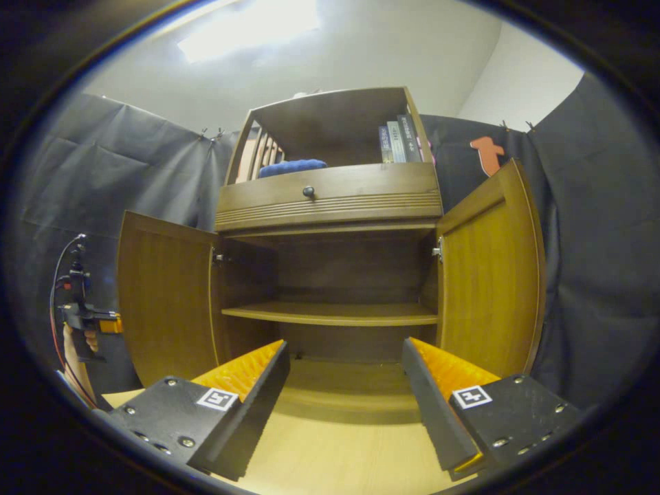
The camera's distance to point (337, 141) is greater than its distance to point (329, 180) by 0.424 meters.
Point (444, 129) lies at a distance from the brown wooden shoe cabinet at (327, 205) of about 0.904 meters.
The Euclidean distance from point (337, 141) to point (293, 210) measures 0.628 meters.
Depth comparison of point (444, 129) and the brown wooden shoe cabinet at (327, 205): the farther is point (444, 129).
The z-distance from the camera to point (163, 258) is 0.381 meters.
Point (293, 210) is at a depth of 0.483 meters.
In terms of distance to the camera, between point (402, 296) and point (372, 181) the larger belongs to point (402, 296).
